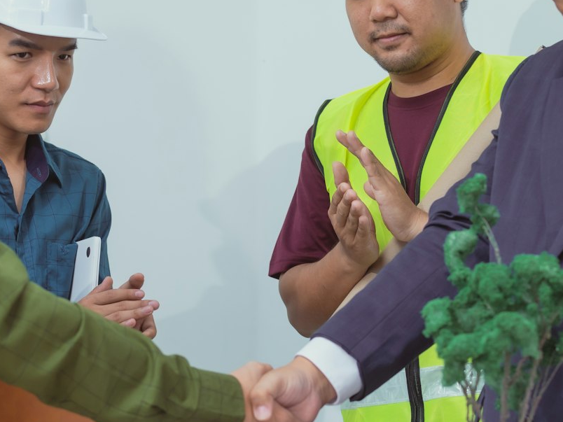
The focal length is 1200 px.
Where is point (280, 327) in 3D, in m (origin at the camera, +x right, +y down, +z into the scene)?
(0.00, 0.41, 4.21)

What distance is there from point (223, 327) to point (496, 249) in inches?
114

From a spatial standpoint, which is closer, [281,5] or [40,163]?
[40,163]

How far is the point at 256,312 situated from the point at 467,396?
296 centimetres

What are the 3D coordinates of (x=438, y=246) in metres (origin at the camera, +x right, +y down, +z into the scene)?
(0.25, 0.06, 1.92)

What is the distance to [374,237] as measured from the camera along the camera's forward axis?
262 cm

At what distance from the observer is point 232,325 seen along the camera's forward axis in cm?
427

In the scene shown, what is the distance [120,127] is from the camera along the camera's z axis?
404cm

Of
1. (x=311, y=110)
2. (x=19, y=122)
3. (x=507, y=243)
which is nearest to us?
(x=507, y=243)

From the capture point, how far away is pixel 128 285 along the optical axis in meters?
2.58

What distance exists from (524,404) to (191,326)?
2828 millimetres

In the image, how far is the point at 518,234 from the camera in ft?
5.82

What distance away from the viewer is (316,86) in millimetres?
4061

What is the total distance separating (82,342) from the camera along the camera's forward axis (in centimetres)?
154

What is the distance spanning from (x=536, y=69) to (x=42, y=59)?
115cm

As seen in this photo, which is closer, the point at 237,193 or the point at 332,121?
the point at 332,121

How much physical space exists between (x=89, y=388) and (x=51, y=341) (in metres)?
0.08

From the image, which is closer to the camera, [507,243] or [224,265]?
[507,243]

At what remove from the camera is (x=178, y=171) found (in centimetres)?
417

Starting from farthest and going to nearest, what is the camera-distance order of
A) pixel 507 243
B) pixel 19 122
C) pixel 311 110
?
1. pixel 311 110
2. pixel 19 122
3. pixel 507 243

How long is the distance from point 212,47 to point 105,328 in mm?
2774

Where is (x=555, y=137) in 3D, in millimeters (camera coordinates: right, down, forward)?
(412, -110, 1800)

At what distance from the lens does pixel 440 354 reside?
4.47 feet
